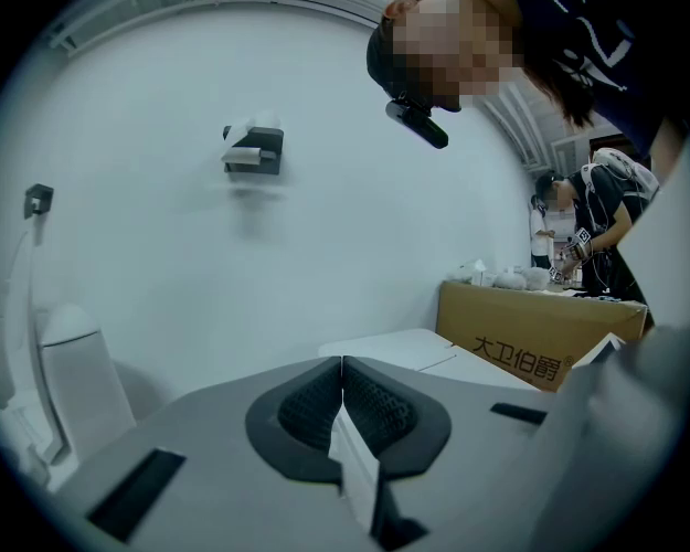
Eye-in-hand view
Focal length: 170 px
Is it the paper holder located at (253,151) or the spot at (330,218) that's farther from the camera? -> The spot at (330,218) is farther.
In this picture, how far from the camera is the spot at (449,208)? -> Its depth is about 0.749 metres.
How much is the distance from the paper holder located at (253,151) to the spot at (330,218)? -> Approximately 0.305 metres.
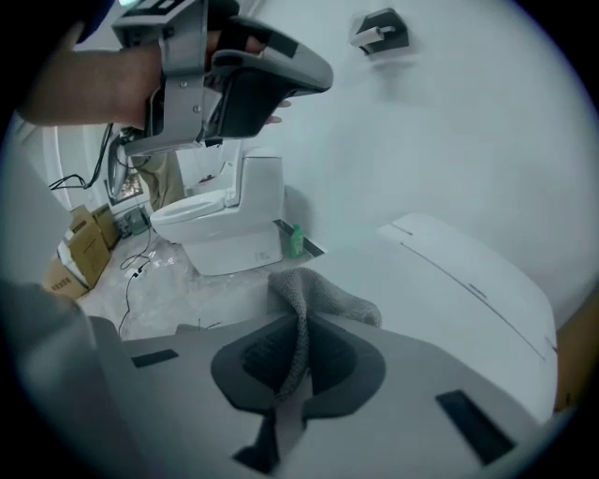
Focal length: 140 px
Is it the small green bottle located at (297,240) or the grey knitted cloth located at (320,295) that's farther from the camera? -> The small green bottle is farther.
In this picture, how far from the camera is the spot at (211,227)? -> Its depth is about 0.625 metres.
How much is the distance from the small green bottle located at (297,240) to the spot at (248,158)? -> Approximately 0.552 metres.
